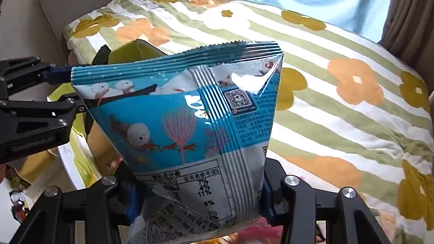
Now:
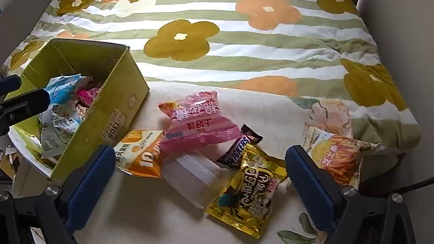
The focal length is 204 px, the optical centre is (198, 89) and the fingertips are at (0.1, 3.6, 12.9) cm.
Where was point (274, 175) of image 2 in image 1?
out of view
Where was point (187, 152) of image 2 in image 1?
[259, 238]
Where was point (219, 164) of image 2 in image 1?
out of view
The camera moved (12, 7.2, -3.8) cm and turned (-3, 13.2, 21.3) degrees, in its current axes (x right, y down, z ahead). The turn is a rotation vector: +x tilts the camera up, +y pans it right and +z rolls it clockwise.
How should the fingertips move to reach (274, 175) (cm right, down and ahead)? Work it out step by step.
In image 1: out of view, so can't triangulate
Depth by eye ~ 24.4 cm
Right of the camera ~ 10.2 cm
Down from the camera ~ 11.5 cm
From the fingertips = (right, down, depth) - fingertips = (10.2, 11.5, 24.4) - (0.1, 3.6, 12.9) = (10.1, 7.9, 11.5) cm
Is that point where the fingertips would close? no
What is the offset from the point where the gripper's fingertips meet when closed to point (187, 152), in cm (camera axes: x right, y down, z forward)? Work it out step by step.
In image 1: (259, 238)
Lens distortion: too large to triangulate
Depth by eye ~ 29.6 cm
Right of the camera ~ -1.7 cm
Down from the camera ~ 9.4 cm
From the fingertips = (right, down, depth) - fingertips = (-1.7, 9.4, 29.6) - (0.1, 3.6, 12.9) = (-1.8, 5.8, 16.7) cm
Is that point where the fingertips would close? no
